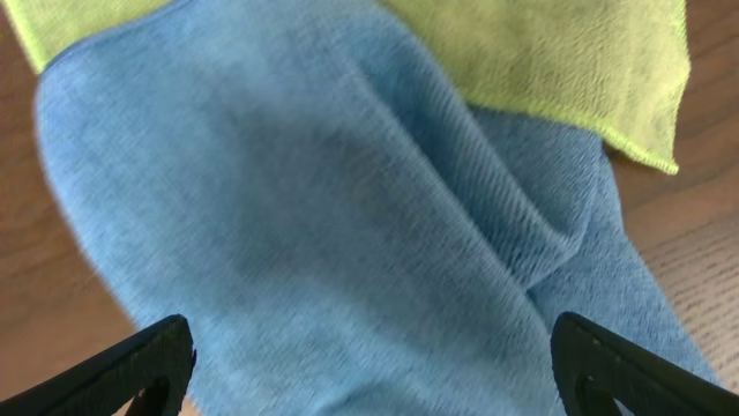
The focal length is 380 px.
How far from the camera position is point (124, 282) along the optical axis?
0.407 ft

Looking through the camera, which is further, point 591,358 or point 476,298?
point 476,298

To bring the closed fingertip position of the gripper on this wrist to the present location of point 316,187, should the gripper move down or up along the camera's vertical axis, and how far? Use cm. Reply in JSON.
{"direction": "up", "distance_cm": 4.1}

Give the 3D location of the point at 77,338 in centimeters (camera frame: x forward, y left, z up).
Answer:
(12.8, 9.9, -4.5)

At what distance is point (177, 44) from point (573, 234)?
14.6 cm

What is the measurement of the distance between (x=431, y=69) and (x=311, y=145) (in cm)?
4.5

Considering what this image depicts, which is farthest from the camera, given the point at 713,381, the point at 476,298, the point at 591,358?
the point at 713,381

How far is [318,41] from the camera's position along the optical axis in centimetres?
11.6

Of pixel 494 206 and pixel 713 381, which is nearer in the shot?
pixel 494 206

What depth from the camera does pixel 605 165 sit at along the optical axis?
0.469 ft

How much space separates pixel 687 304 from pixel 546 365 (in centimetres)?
8.8

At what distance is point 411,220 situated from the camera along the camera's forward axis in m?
0.118

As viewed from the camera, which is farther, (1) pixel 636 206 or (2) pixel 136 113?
(1) pixel 636 206

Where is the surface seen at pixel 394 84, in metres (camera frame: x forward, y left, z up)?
(0.121, -0.009, 0.039)

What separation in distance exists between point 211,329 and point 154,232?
38mm

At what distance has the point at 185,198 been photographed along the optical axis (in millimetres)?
126

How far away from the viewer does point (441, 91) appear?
0.388 feet

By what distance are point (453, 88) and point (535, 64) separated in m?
0.034

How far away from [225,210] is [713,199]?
201mm

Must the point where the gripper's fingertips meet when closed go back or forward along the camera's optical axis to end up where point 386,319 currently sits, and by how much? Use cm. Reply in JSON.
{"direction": "forward", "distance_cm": 3.1}

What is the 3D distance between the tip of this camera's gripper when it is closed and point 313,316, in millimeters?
39

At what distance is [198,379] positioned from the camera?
129 millimetres

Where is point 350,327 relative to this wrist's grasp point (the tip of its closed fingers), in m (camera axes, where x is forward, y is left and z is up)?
(0.033, 0.005, -0.007)

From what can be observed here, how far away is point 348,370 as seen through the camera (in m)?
0.130

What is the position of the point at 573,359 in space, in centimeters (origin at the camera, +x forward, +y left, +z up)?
(8.6, -4.8, -3.6)

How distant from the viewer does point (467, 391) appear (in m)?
0.125

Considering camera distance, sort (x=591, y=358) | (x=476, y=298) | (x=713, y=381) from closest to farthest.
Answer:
(x=591, y=358) < (x=476, y=298) < (x=713, y=381)
